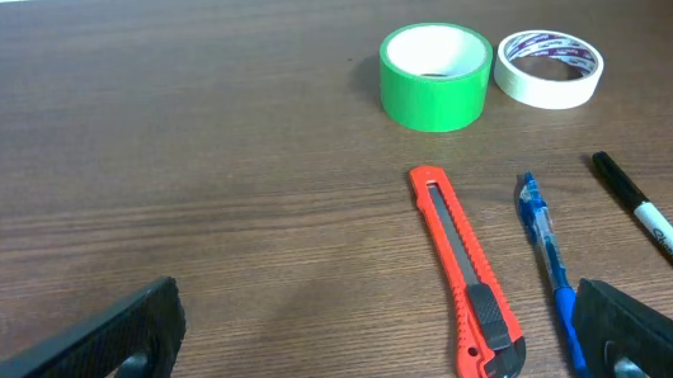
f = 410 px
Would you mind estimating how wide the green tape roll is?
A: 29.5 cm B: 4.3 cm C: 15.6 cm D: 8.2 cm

D

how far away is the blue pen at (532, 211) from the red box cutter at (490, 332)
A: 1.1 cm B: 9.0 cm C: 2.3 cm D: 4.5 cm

B

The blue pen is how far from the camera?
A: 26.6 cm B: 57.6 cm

A

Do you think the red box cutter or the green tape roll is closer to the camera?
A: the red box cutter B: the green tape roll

A

